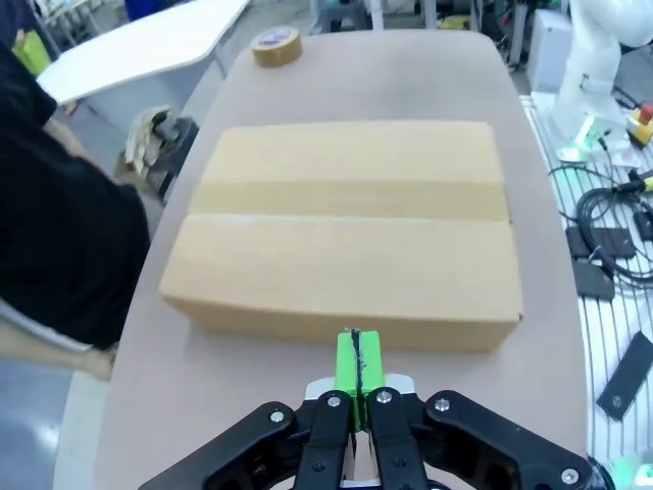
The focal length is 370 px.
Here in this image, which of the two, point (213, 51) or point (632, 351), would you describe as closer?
point (632, 351)

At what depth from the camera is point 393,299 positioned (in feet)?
1.04

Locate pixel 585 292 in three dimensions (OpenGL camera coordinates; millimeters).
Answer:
(436, -72, -508)

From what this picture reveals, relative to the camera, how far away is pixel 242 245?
1.218 ft

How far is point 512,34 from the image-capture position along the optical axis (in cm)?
185.1

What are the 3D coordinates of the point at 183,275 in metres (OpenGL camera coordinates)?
(-0.147, -0.027, -0.366)

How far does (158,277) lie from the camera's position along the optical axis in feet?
1.63

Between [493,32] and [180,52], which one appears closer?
[180,52]

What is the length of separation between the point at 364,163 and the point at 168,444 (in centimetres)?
40.3

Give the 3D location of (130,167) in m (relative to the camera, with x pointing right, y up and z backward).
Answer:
(-0.867, 0.362, -1.470)

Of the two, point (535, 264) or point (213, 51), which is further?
point (213, 51)

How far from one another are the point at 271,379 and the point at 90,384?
1502 mm

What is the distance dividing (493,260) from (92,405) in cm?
172.7

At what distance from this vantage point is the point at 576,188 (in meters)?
0.62

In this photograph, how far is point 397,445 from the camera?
0.08 meters

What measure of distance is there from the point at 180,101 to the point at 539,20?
2.36 meters

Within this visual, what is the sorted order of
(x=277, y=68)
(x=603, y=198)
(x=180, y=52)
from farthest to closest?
(x=180, y=52) > (x=277, y=68) > (x=603, y=198)

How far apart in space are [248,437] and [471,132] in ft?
1.35

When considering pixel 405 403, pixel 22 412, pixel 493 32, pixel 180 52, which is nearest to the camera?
pixel 405 403

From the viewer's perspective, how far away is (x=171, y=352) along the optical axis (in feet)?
1.43

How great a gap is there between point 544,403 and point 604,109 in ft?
2.06

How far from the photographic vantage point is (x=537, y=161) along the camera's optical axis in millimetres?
490

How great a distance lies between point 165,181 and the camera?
1.52m
